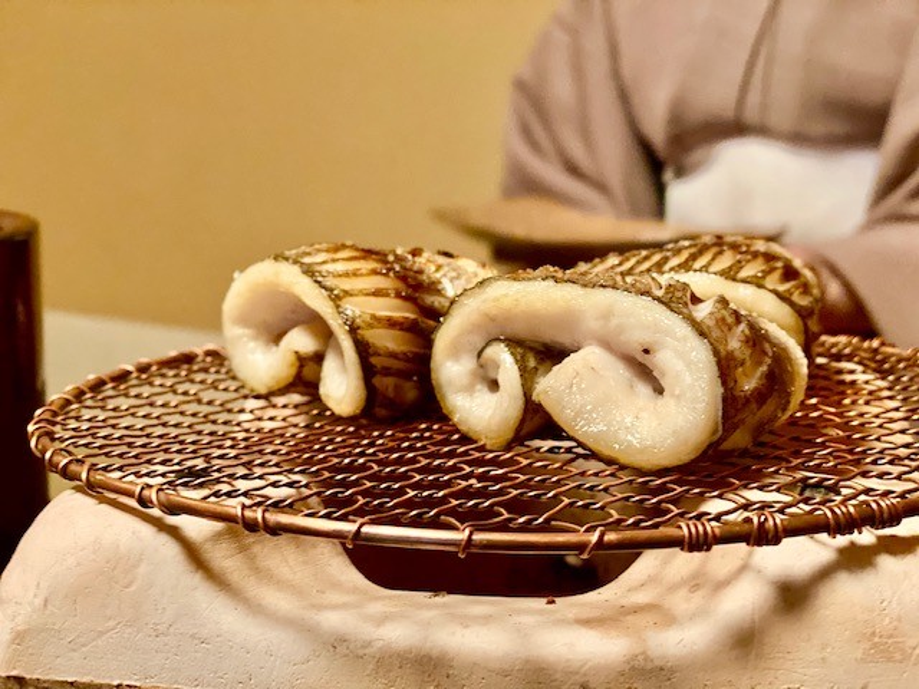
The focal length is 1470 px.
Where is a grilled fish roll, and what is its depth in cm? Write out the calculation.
Pixel: (618, 363)
Edges: (434, 343), (801, 386)
Span in the image = sqrt((801 - 434)^2 + (386 - 343)^2) = 370 px
Actual span: about 8.0 cm
Distance from the camera = focal length * actual span / span in the image = 1470 * 8.0 / 370 = 31.8 cm
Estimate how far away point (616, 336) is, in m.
0.317
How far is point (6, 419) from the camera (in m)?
0.400
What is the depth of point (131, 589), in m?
0.312
